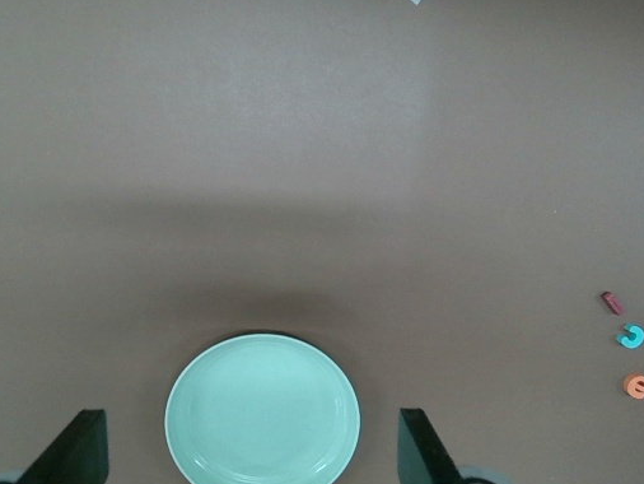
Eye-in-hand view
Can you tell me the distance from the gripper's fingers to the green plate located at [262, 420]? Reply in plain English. The straight-line distance between the gripper tips and the green plate located at [262, 420] is 38.1 centimeters.
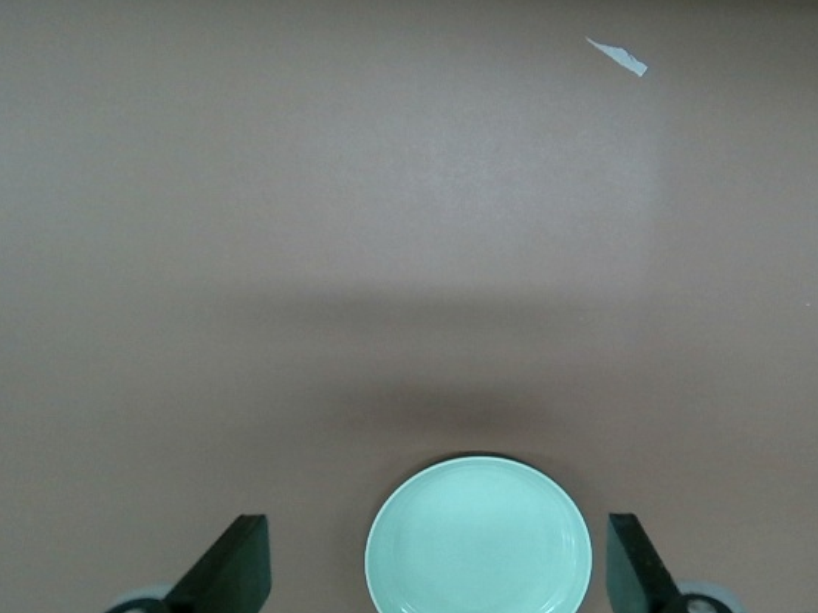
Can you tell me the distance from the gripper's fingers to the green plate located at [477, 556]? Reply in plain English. The straight-line distance between the gripper tips and the green plate located at [477, 556] is 38.8 centimeters.
